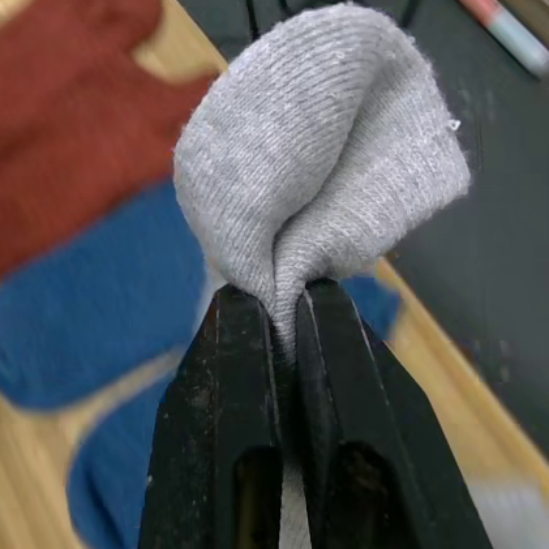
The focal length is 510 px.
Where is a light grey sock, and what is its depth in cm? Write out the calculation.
Pixel: (326, 151)
Edge pixels: (219, 270), (417, 49)
Size in the image = sqrt((417 - 219)**2 + (270 - 49)**2) = 297 px
Actual size ~ 5.3 cm
Depth = focal length * actual size / size in the image = 510 * 5.3 / 297 = 9.1 cm
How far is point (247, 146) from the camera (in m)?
0.082
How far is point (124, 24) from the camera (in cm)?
34.1
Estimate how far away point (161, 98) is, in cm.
31.4
